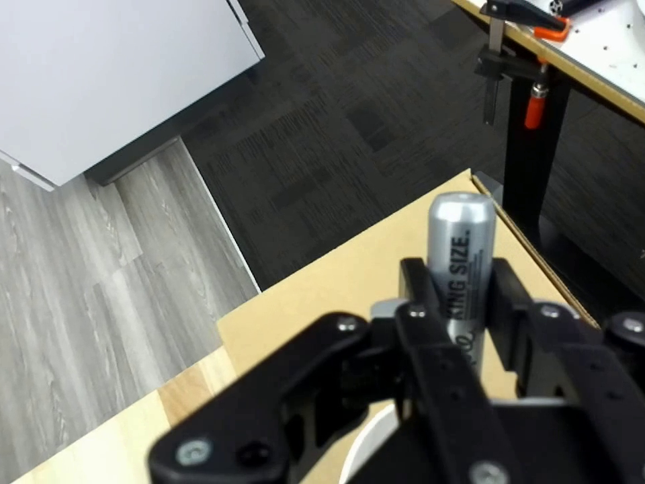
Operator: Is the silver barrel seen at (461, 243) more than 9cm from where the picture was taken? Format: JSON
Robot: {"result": true}
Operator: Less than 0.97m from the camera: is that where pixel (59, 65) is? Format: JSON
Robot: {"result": false}
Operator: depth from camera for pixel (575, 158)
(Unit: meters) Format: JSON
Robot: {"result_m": 1.32}
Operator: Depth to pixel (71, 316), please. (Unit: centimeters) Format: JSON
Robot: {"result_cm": 160}
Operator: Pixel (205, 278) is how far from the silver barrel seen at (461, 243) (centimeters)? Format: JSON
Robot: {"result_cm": 142}
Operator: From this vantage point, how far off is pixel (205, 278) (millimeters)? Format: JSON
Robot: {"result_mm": 1508}
